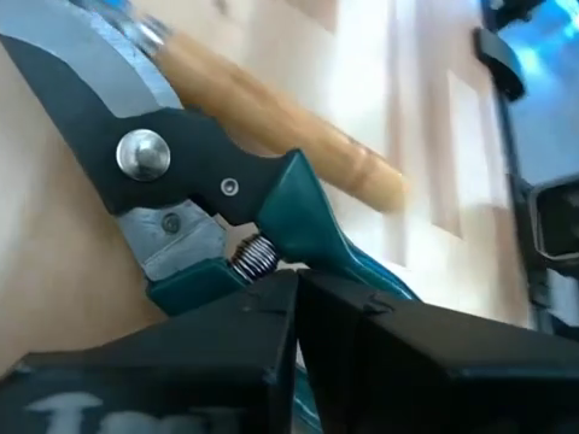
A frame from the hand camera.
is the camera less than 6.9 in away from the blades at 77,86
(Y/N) Y
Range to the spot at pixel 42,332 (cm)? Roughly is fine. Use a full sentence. The z-distance from the camera to the spot at pixel 42,332 is 8 cm.
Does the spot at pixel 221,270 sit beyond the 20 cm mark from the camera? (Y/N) N
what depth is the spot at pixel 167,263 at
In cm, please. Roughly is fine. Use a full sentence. In this image, the depth of the spot at pixel 167,263 is roughly 9 cm.
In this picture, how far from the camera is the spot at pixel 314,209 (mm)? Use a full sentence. The camera is separated from the spot at pixel 314,209 by 94 mm.
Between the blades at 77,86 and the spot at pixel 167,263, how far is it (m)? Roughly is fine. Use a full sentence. The blades at 77,86 lies at a distance from the spot at pixel 167,263 of about 0.04 m.
